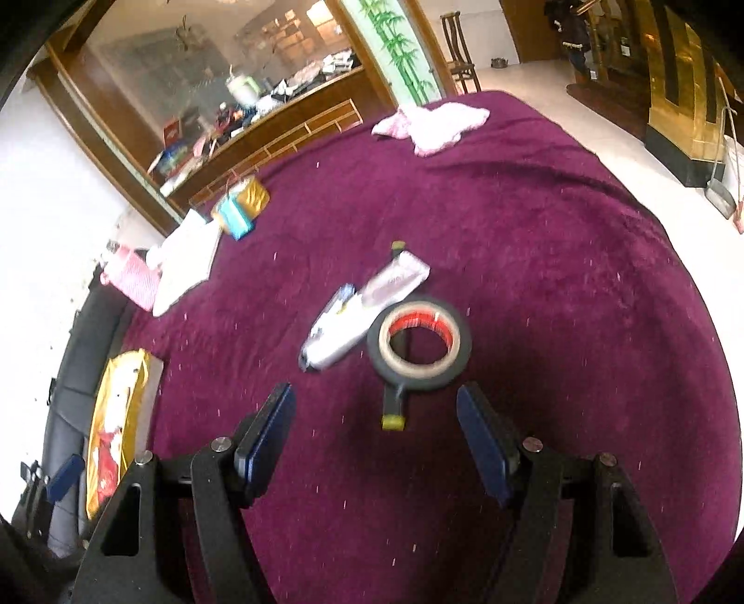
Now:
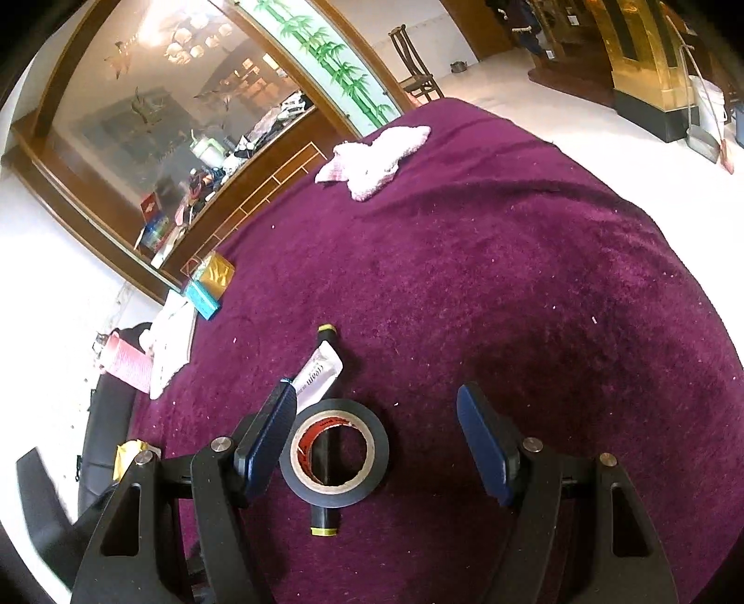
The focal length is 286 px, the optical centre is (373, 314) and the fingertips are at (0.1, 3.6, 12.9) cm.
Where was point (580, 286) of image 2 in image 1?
[609, 252]
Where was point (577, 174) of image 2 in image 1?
[614, 180]
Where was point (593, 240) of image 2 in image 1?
[621, 225]
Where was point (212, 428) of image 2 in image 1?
[241, 336]
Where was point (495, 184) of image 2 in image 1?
[552, 170]
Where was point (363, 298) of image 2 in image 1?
[432, 230]
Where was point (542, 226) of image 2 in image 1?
[585, 207]
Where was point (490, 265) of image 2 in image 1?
[542, 225]
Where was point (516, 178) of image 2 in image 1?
[568, 170]
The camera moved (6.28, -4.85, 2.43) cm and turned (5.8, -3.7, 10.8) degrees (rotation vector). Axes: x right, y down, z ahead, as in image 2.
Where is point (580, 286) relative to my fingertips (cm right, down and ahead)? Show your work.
In image 1: (609, 252)
Lens distortion: too large to triangulate
Estimated depth ≈ 12.4 cm
Right of the camera ≈ 11.2 cm
Down from the camera ≈ -1.5 cm
From the fingertips = (right, down, depth) − fingertips = (11.2, -1.5, 12.4) − (0.1, 3.6, 12.9) = (11.1, -5.1, -0.5) cm
Would the fingertips close on that exact spot? no
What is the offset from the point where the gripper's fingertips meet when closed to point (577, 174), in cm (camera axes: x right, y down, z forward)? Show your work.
In image 1: (614, 180)
Lens distortion: too large to triangulate
Estimated depth ≈ 15.1 cm
Right of the camera ≈ 15.0 cm
Down from the camera ≈ -10.2 cm
From the fingertips = (right, down, depth) − fingertips = (15.0, -10.2, 15.1) − (0.1, 3.6, 12.9) = (14.9, -13.8, 2.2) cm
Would the fingertips close on that exact spot? no
